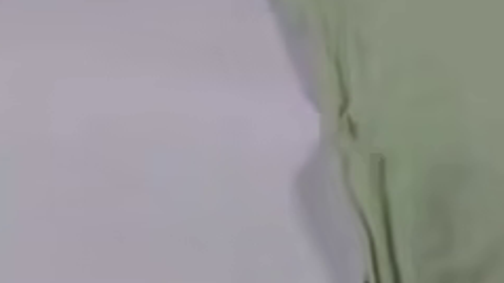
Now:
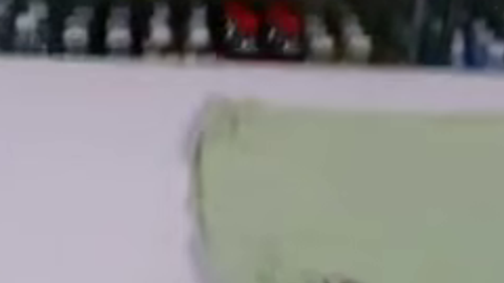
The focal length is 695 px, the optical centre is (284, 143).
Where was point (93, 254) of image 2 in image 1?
[142, 68]
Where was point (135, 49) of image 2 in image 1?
out of view
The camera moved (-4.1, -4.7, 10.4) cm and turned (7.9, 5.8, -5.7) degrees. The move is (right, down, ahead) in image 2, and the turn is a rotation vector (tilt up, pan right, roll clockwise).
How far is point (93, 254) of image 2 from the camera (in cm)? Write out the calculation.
Same point in image 1: (142, 68)
Lens distortion: small
Corrected for the turn = (142, 68) rotated by (-7.9, -5.8, 5.7) degrees = (72, 146)
Parallax in y = 146 - 254 = -108 px
Pixels from centre = 146 - 143 = 3 px
Depth = (focal length * move down - pixels from centre * move ahead) / parallax = (695 * (-4.7) - 3 * 10.4) / (-108) = (-3266.5 - 31.2) / (-108) = -3297.7 / (-108) = 30.5 cm
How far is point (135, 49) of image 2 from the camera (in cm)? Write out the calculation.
Same point in image 1: out of view, so can't triangulate
Estimated depth: about 124.5 cm
